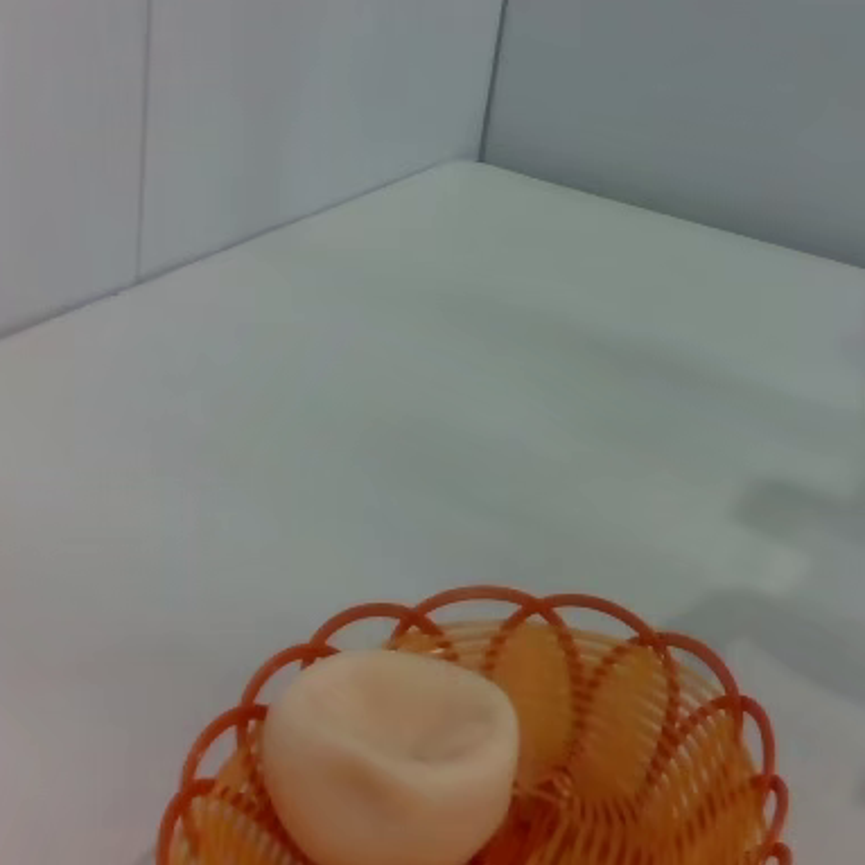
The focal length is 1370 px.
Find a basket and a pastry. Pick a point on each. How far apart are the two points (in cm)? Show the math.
Basket: at (689, 841), depth ≈ 34.2 cm
Pastry: at (391, 762), depth ≈ 31.5 cm
Offset across the image ≈ 7.6 cm
Depth offset = 34.2 - 31.5 = 2.7 cm
Total distance = √(offset across the image² + depth offset²) = √(7.6² + 2.7²) = 8.1 cm
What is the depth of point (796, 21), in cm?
90.2
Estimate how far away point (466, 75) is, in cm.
95.6
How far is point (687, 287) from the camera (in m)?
0.821
